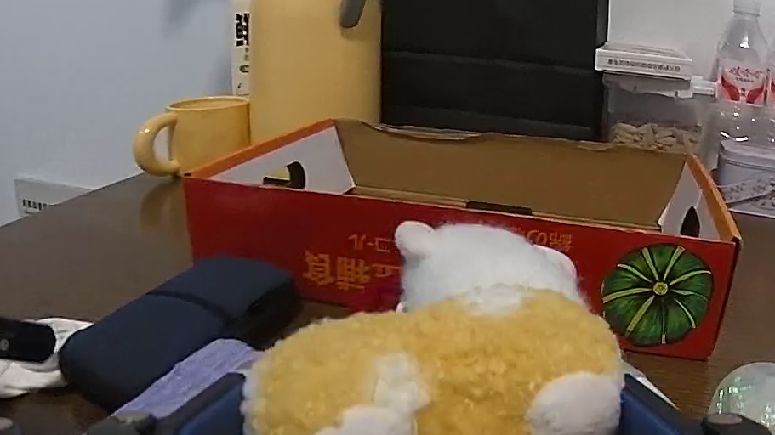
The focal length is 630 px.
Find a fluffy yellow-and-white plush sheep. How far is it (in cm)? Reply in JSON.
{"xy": [436, 410], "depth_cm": 11.2}
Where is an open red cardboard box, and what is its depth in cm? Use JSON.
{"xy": [351, 228], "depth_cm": 35.2}
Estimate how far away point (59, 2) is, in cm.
102.9
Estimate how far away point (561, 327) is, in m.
0.125
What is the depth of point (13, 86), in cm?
114.2
